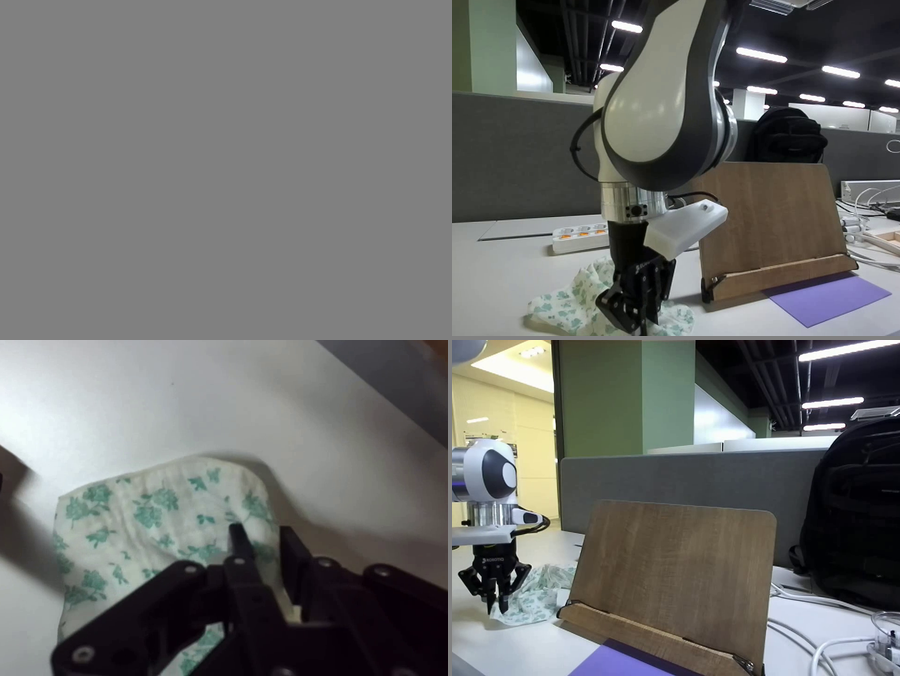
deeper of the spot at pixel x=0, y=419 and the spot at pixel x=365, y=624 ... spot at pixel x=0, y=419
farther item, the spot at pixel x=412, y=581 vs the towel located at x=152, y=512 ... towel located at x=152, y=512
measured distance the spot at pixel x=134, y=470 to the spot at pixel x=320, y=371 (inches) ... 4
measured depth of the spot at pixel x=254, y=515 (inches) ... 7
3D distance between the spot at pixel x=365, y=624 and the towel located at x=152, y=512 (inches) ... 4
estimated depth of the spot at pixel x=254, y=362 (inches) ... 7
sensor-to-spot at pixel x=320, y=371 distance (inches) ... 7
